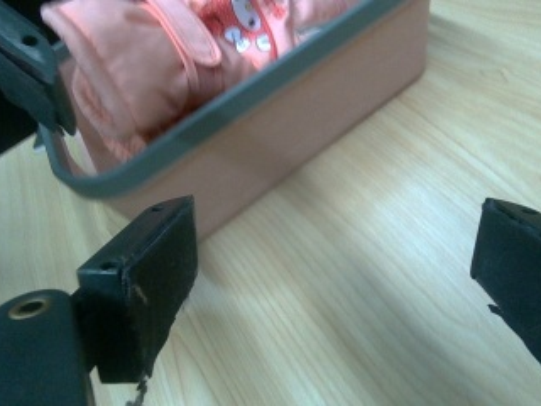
In terms of depth, which comes first from the camera: the tray at (279, 119) or the point at (462, 352)?
[A] the point at (462, 352)
[B] the tray at (279, 119)
A
In terms of depth, which comes first from the camera: the point at (38, 175) or the cloth at (169, 51)?
[A] the cloth at (169, 51)
[B] the point at (38, 175)
A
In terms of depth, which comes first from the camera: the point at (21, 97) or the point at (499, 19)?
[A] the point at (21, 97)
[B] the point at (499, 19)
A
Measure how far the cloth at (169, 51) and the tray at (279, 119) are from each other.
[A] 1.1 centimetres
[B] 3.7 centimetres
[C] 2.0 centimetres
[D] 7.0 centimetres
D
